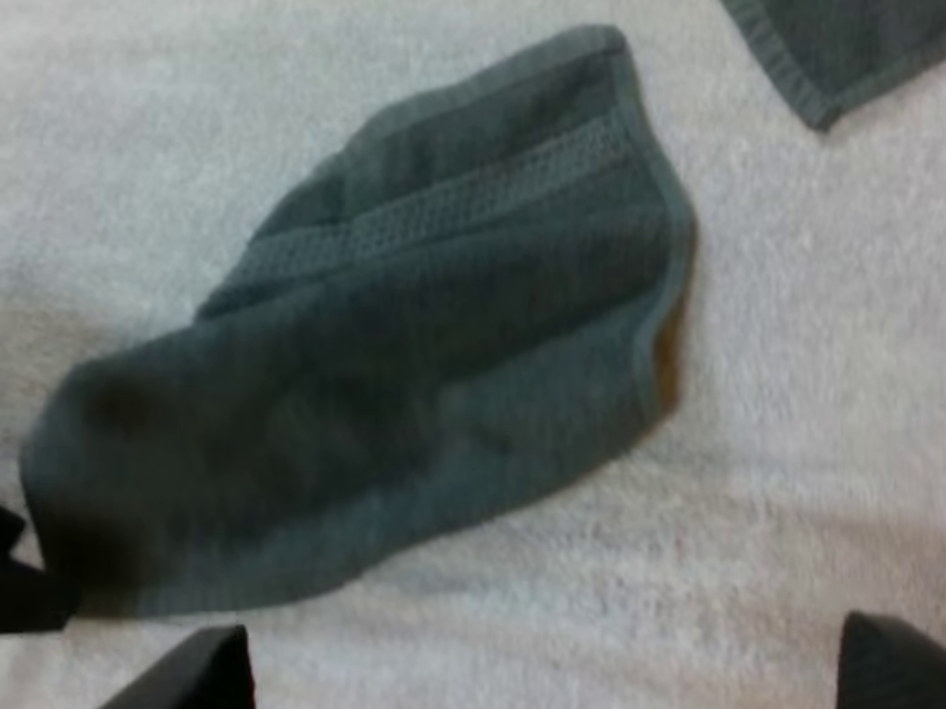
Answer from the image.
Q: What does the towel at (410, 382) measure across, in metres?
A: About 0.170 m
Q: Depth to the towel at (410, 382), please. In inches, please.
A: About 17.0 in
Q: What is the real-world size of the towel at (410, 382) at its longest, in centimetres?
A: About 32.9 cm
